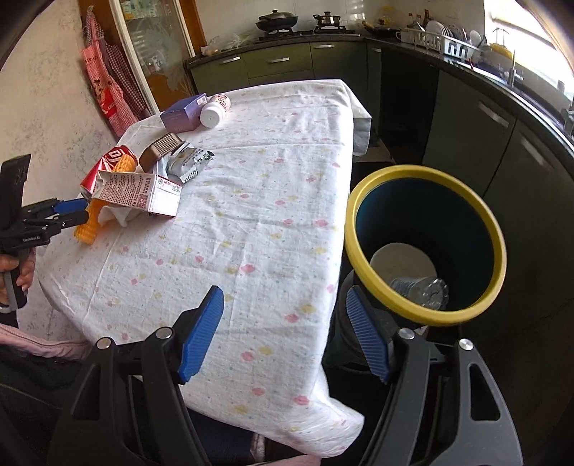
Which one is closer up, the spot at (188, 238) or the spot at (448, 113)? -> spot at (188, 238)
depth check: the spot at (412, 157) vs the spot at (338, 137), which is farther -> spot at (412, 157)
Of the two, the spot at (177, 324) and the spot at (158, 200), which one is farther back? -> spot at (158, 200)
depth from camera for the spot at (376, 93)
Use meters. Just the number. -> 1.153
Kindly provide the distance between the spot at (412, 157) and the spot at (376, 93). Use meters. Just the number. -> 0.595
